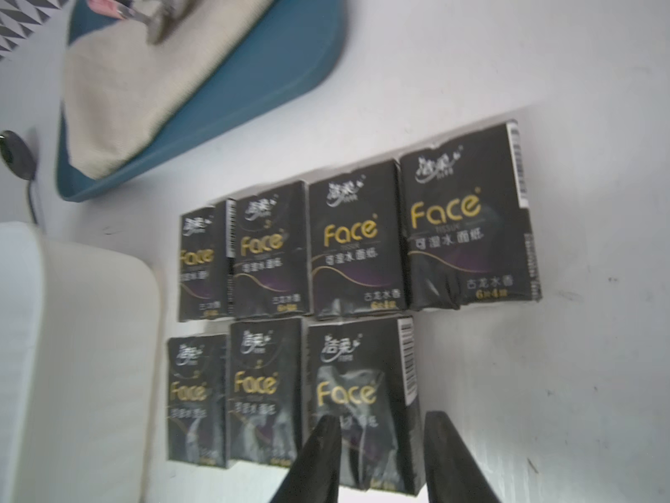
Can you tell how far the surface at (661,293) is from the camera? Use a full sentence.
Seen from the camera, the surface at (661,293) lies at a depth of 8.5 cm.
What's the as-the-crow-flies distance from the surface at (471,242) to the surface at (529,418)? Use a full sentence.
The 3D distance between the surface at (471,242) and the surface at (529,418) comes to 6.7 cm.
Next: the surface at (68,409) or the surface at (471,242), which is closer to the camera? Use a full sentence.
Of the surface at (68,409) and the surface at (471,242), the one in front from the camera's view is the surface at (471,242).
Judging from the image, how far is the surface at (661,293) from the surface at (68,409)? Use a full sentence.
Measured point to point, the surface at (661,293) and the surface at (68,409) are 26.7 cm apart.
the depth at the surface at (529,418)? Use a full sentence.
The z-distance from the camera to the surface at (529,418) is 9.8 cm.
For this image, is the surface at (382,100) less than 7 cm away from the camera? Answer yes or no.
no
Let me know the depth of the surface at (506,456). Use a full sentence.
Relative to the camera, the surface at (506,456) sits at a depth of 10.0 cm.
